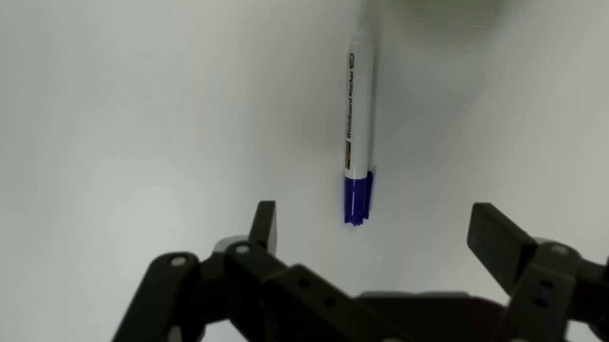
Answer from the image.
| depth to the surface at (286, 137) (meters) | 0.251 |
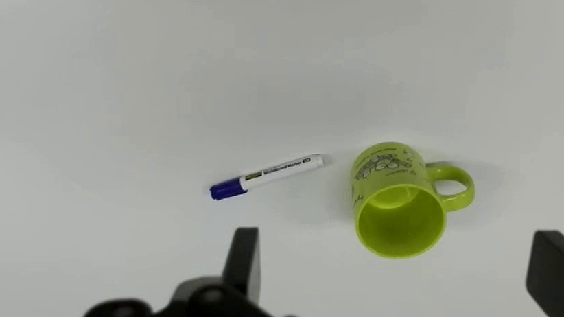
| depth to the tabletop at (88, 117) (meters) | 0.551 |
